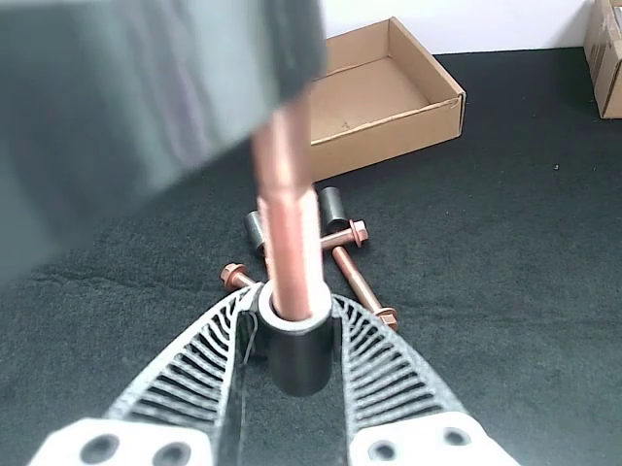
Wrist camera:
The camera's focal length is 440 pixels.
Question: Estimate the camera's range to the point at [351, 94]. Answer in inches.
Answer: About 17.1 in.

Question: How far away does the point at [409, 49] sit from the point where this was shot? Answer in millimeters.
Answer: It's 413 mm away.

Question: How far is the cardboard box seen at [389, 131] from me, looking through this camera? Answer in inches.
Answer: Roughly 13.6 in from the viewpoint.

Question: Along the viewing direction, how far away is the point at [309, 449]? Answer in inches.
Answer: Approximately 9.7 in.

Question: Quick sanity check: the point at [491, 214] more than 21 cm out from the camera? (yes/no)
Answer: yes

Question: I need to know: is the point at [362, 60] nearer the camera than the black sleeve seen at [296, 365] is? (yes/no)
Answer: no

